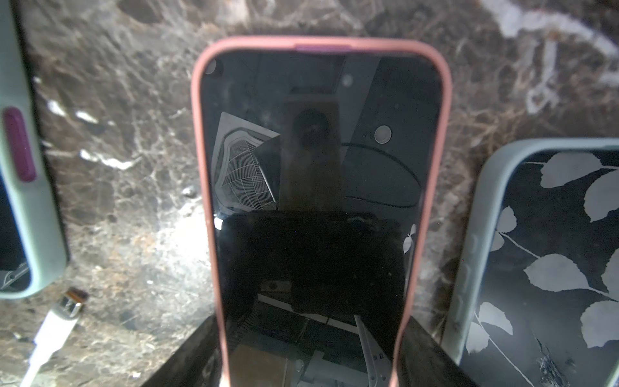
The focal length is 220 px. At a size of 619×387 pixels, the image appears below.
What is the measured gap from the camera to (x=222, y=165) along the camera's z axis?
74 millimetres

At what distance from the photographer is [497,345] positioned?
0.296 feet

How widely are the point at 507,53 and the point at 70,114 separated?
142 mm

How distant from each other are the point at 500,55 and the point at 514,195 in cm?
4.2

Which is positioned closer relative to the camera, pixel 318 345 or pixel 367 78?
pixel 367 78

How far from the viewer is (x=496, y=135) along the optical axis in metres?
0.076

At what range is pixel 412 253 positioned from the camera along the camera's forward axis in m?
0.079

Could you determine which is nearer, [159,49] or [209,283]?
[159,49]

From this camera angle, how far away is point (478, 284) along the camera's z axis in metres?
0.081

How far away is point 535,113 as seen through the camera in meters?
0.074

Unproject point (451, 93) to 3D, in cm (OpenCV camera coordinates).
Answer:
(4.8, -3.2, 7.2)

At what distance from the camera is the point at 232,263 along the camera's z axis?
78mm

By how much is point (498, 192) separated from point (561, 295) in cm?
5.2

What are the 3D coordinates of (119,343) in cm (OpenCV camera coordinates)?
(-8.4, 6.1, 9.8)

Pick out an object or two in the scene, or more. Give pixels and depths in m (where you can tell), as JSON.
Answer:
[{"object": "pink-cased phone", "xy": [311, 168]}, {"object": "grey-cased phone", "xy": [552, 268], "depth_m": 0.080}]

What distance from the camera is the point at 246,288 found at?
0.261ft

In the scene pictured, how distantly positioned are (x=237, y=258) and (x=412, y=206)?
6.3 centimetres
